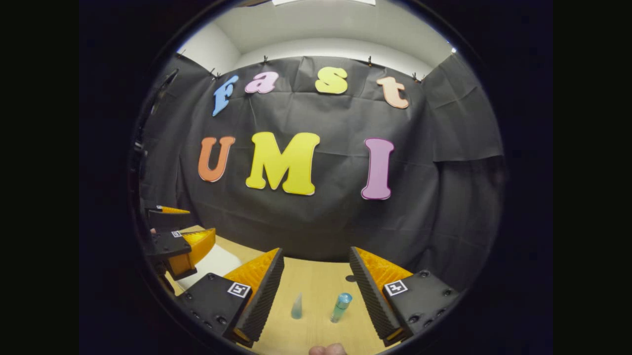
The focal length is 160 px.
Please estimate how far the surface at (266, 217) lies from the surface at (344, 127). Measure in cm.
Around 62.7 centimeters
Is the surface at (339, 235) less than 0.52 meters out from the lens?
Nope
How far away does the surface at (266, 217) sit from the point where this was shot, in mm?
Around 779 millimeters
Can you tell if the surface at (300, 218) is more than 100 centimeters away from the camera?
Nope
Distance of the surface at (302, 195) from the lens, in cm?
Around 75.0 centimeters
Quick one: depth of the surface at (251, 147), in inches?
Around 30.9 inches
